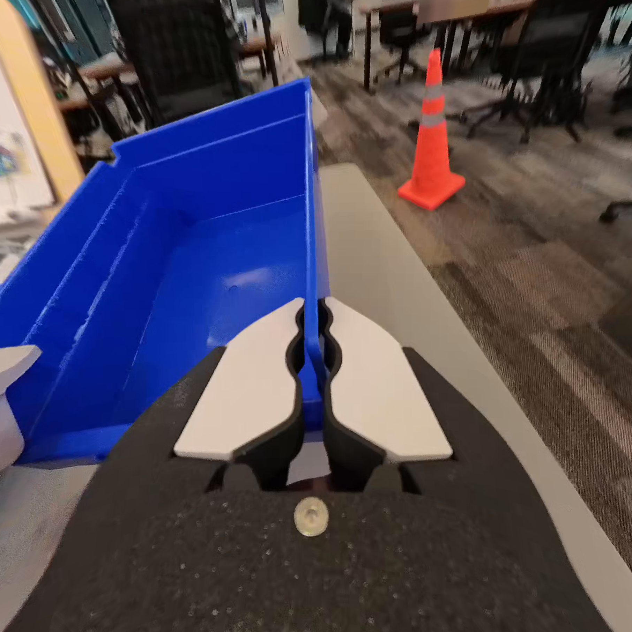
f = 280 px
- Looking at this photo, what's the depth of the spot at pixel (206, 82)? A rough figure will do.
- Approximately 148 cm.
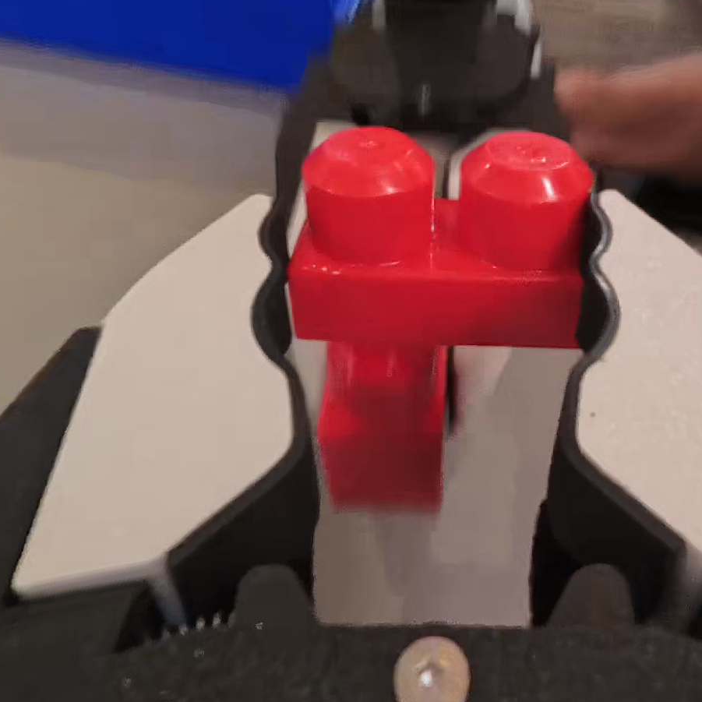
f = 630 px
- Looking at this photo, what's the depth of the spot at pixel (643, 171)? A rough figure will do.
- Approximately 37 cm.
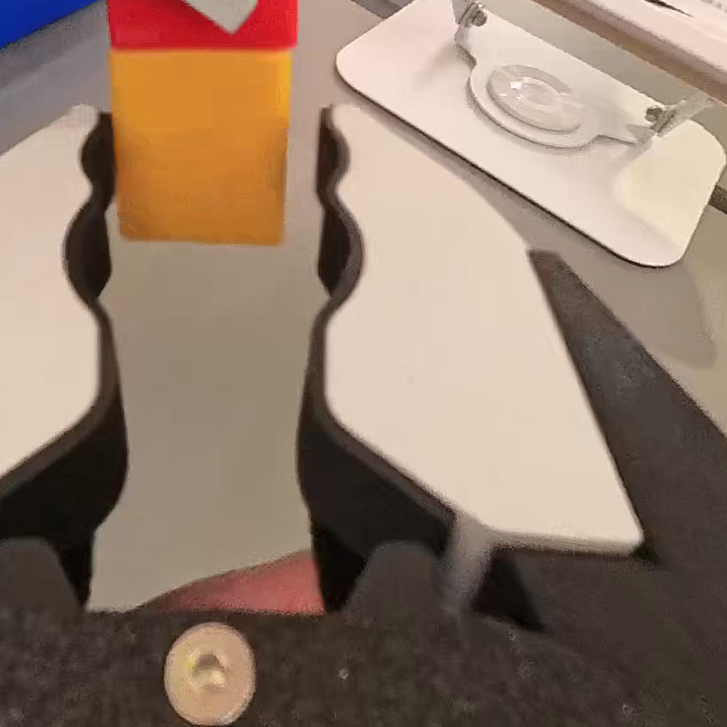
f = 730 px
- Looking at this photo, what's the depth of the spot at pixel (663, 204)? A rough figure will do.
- Approximately 46 cm.
